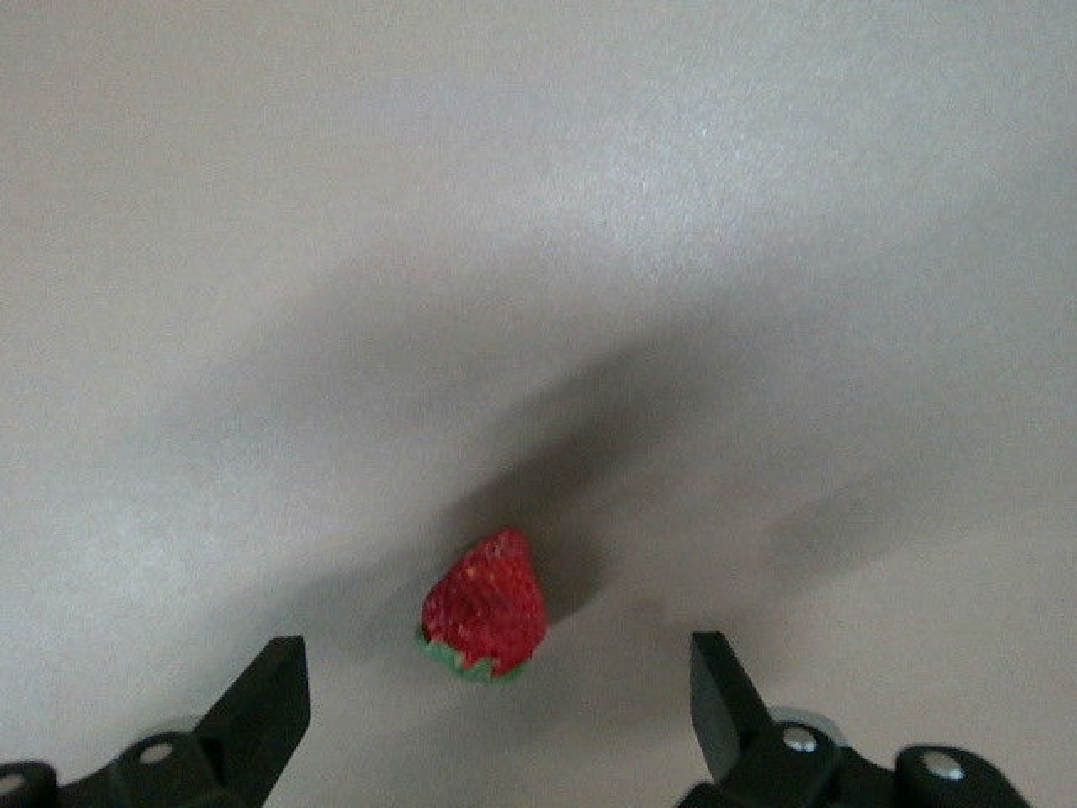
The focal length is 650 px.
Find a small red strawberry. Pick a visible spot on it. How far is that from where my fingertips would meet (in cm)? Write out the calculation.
Where the fingertips would meet: at (499, 643), depth ≈ 16.4 cm
Small red strawberry: at (483, 613), depth ≈ 16.5 cm
Ahead = object depth − fingertip depth = 16.5 − 16.4 = 0.1 cm
Right of the fingertips ≈ -0.4 cm
Down from the fingertips ≈ -0.7 cm
Total distance = √(ahead² + right² + down²) = √(0.1² + (-0.4)² + (-0.7)²) = 0.8 cm
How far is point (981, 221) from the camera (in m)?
0.151
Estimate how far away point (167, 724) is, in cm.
19.7
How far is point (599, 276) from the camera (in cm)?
16.1
